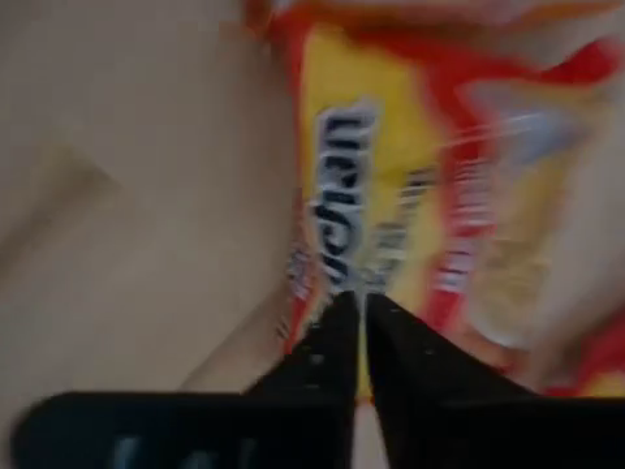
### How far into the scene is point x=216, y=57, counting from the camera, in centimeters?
13.6 cm.

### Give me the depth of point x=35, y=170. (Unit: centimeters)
13.3 cm.

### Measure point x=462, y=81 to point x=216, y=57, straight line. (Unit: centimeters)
7.7 cm.

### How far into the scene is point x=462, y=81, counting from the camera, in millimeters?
122 mm.

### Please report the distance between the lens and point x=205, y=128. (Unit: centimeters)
14.2 cm.

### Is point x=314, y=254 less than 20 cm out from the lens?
Yes.

